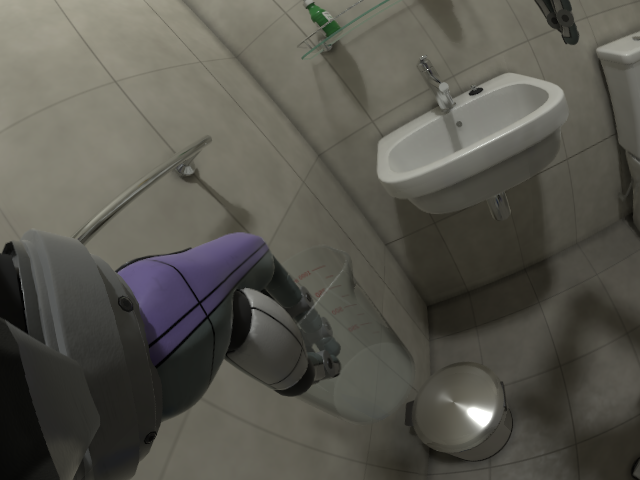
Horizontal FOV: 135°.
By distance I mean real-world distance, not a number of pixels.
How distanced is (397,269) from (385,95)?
2.240ft

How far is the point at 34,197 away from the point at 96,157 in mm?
116

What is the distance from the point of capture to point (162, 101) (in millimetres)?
426

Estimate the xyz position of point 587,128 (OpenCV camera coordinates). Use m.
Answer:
(0.956, -0.399, 0.571)

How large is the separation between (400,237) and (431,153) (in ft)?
1.38

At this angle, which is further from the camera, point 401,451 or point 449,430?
point 401,451

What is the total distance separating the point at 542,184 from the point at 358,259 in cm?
76.1

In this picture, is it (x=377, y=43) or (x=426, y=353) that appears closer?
(x=377, y=43)

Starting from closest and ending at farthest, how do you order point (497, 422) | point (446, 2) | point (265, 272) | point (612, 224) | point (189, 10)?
point (265, 272)
point (497, 422)
point (446, 2)
point (189, 10)
point (612, 224)

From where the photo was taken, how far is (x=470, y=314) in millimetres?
1056

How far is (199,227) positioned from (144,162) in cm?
14.4

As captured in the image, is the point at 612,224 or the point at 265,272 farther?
the point at 612,224

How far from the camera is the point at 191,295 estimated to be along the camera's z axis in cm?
6.6

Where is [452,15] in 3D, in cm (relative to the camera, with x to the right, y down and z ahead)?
(38.0, -64.3, 52.4)

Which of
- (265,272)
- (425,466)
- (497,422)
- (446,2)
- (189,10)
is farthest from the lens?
(425,466)

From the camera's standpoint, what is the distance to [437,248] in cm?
104.0

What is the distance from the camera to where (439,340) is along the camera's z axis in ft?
3.52

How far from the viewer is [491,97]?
0.56 metres

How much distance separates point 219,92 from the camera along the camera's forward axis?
58.9 cm

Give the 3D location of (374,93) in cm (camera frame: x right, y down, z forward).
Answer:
(16.6, -44.7, 73.5)

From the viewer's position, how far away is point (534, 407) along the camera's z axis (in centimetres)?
58.5

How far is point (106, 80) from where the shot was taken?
0.32 metres

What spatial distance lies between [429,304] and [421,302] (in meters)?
0.08
